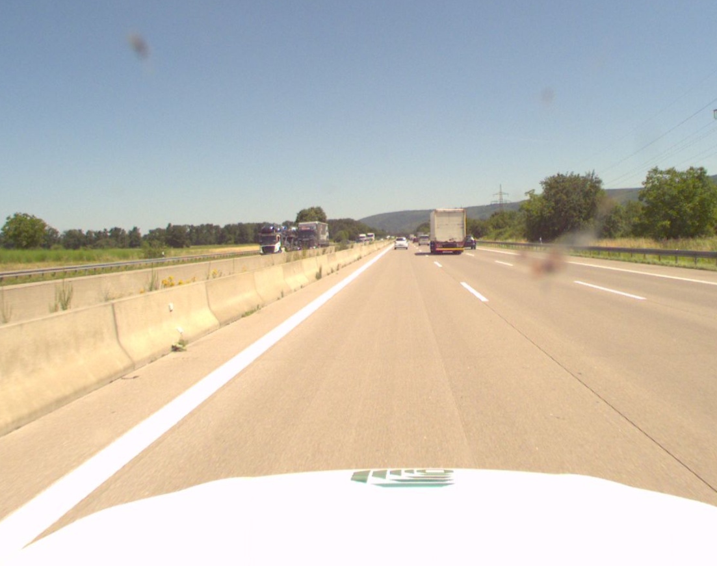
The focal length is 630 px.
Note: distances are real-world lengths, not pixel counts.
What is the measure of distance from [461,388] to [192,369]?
330 cm

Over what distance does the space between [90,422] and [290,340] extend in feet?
14.0

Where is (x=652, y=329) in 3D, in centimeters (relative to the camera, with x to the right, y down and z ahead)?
(471, 72, 986)

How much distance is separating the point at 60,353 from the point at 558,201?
247 ft

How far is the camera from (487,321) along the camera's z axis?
11.2 meters

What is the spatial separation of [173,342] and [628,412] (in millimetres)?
6161

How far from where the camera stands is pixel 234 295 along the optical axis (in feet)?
42.3

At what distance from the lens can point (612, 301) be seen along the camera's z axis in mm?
13992

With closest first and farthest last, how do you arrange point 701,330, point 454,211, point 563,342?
point 563,342 < point 701,330 < point 454,211

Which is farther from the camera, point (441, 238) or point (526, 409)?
point (441, 238)

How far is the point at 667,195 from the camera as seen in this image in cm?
5909

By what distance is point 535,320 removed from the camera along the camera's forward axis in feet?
36.6

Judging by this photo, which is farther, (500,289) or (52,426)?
(500,289)

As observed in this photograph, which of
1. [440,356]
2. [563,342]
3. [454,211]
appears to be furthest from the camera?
[454,211]

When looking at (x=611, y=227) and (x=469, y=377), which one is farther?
(x=611, y=227)

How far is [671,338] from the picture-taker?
9.00 meters

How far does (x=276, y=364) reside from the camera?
7811 millimetres

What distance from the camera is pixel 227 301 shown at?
1244cm

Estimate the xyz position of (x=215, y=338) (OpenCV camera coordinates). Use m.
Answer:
(-2.19, 0.82, 10.08)

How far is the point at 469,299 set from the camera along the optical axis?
15226 mm

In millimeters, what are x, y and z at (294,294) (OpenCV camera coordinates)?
(-1730, 270, 17698)

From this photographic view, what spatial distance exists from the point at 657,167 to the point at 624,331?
57940 mm

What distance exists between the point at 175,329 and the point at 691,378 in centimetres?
682
